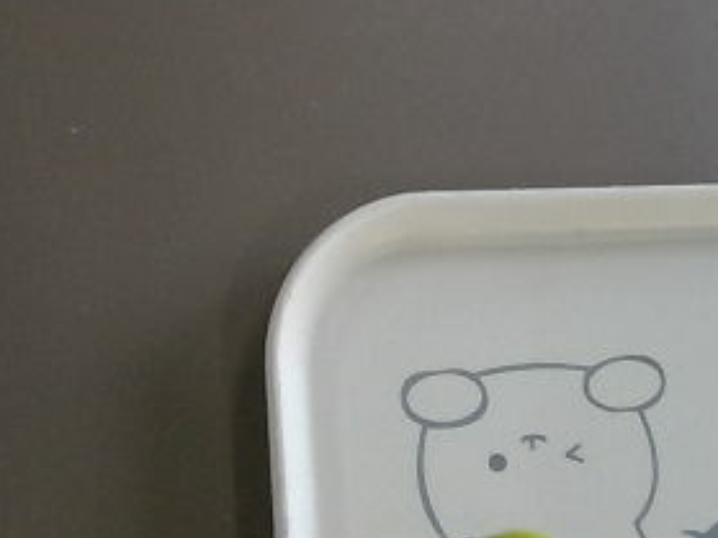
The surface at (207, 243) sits 25 cm from the camera.
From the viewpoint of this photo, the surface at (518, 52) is 28 cm away.
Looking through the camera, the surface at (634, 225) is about 27 cm away.
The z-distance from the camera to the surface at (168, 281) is 25 cm.
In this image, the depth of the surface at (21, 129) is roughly 25 cm.
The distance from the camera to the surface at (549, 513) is 25 cm.
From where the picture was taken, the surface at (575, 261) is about 27 cm away.
